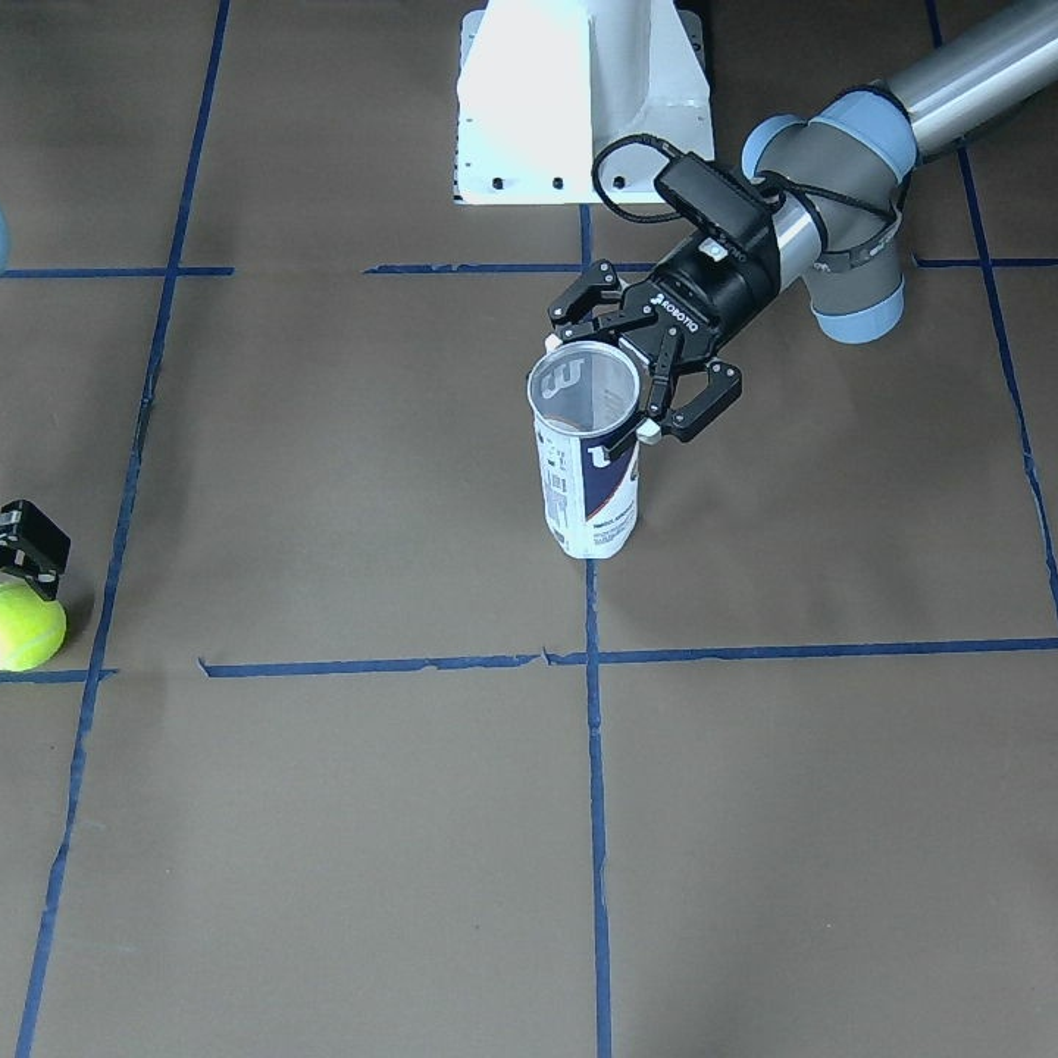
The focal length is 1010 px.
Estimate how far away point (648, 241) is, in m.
1.010
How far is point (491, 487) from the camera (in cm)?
89.1
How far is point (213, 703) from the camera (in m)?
0.808
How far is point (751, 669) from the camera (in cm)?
83.5
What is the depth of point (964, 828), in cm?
78.9
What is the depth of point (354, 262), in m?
0.983
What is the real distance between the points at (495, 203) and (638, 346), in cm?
39.8
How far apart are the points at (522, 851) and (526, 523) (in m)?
0.273
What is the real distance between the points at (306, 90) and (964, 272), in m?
0.712
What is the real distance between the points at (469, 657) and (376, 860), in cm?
16.9
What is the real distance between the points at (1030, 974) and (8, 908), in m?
0.748
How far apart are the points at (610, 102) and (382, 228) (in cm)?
25.9
